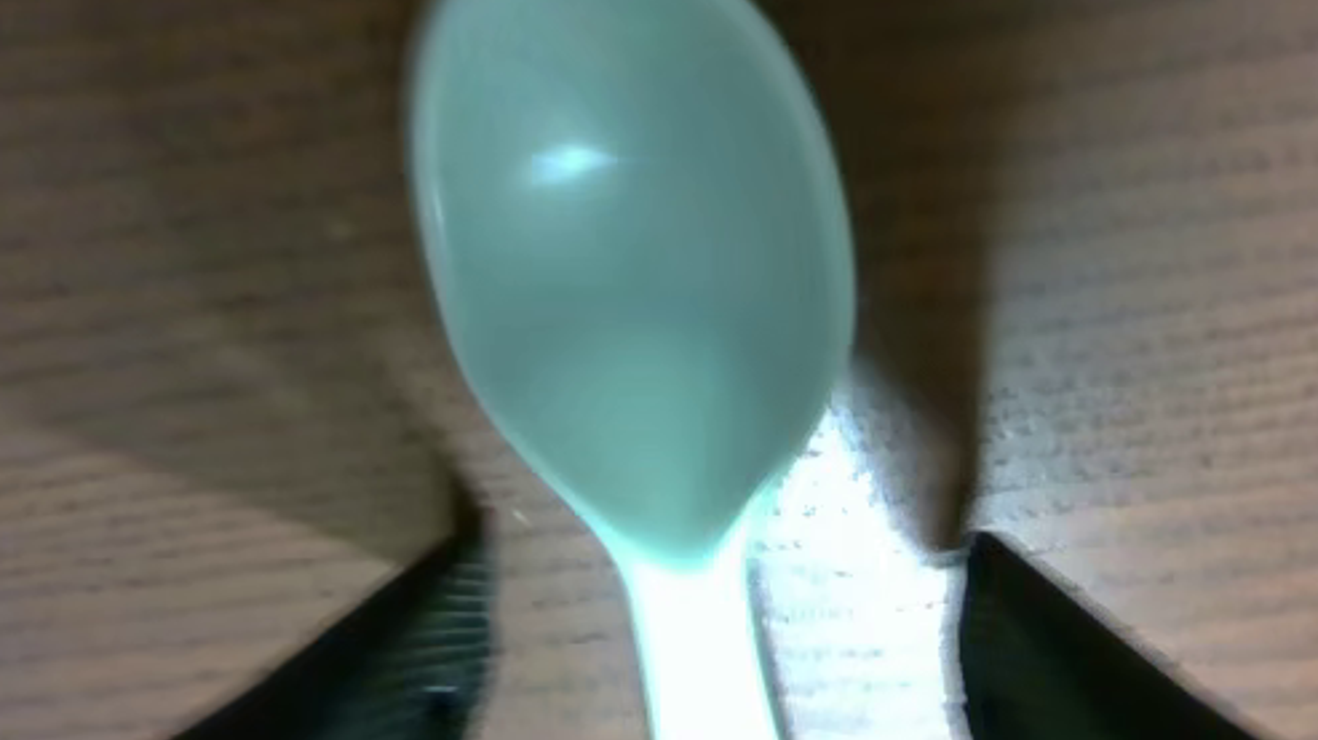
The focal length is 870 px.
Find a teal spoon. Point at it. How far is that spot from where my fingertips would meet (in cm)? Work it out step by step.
Where the fingertips would meet: pixel (699, 579), depth ~ 9.5 cm
Teal spoon: pixel (629, 201), depth ~ 6.6 cm
Ahead = object depth - fingertip depth = 6.6 - 9.5 = -2.9 cm
Right of the fingertips ~ -0.5 cm
Down from the fingertips ~ -3.9 cm
Distance = sqrt(ahead**2 + right**2 + down**2) = sqrt((-2.9)**2 + (-0.5)**2 + (-3.9)**2) = 4.9 cm
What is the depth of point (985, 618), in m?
0.078
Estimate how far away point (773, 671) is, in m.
0.107
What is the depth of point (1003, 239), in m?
0.077
